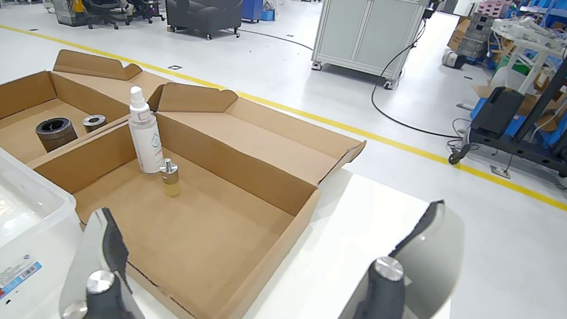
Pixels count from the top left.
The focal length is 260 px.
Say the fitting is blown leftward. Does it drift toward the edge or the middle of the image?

the edge

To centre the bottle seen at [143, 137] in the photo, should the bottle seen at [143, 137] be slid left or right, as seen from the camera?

right

